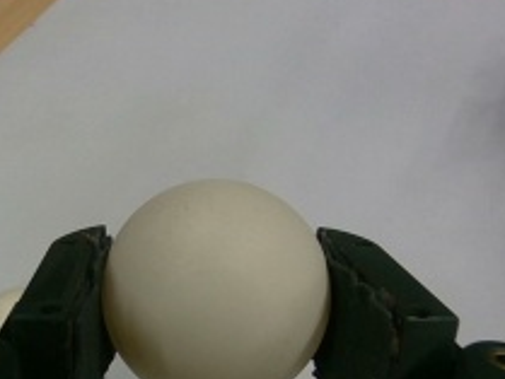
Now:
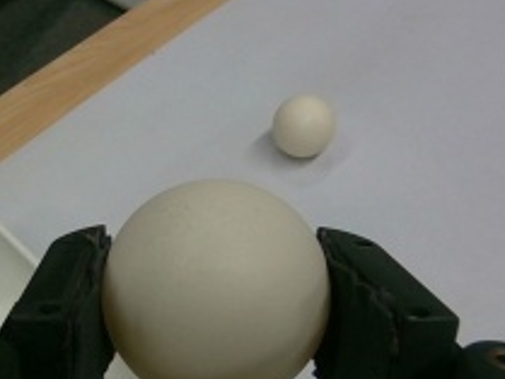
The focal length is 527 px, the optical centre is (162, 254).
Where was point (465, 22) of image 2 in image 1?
[221, 119]
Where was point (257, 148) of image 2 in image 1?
out of view
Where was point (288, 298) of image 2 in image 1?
moved
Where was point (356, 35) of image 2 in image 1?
[99, 148]
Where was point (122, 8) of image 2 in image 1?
out of view
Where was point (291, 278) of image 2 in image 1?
moved
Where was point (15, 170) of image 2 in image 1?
out of view
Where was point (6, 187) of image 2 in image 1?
out of view
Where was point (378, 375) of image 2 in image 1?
on the gripper
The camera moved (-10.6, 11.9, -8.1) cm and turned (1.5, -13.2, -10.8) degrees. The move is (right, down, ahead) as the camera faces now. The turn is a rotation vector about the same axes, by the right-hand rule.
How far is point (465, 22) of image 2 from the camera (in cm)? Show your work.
In image 1: (221, 119)
Lens distortion: small
Without the rotation = (221, 119) rotated by (-1.5, 13.2, 10.8) degrees = (373, 152)
Shift in y = 152 − 22 = 130 px
Pixels from centre = 152 − 254 = -102 px
Depth = (focal length × move down − pixels from centre × move ahead) ÷ shift = (527 × 11.9 − (-102) × (-8.1)) ÷ 130 = (6271.3 − 826.2) ÷ 130 = 5445.1 ÷ 130 = 41.9 cm
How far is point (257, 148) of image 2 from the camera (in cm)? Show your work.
In image 1: out of view, so can't triangulate
Depth by eye ≈ 36.6 cm
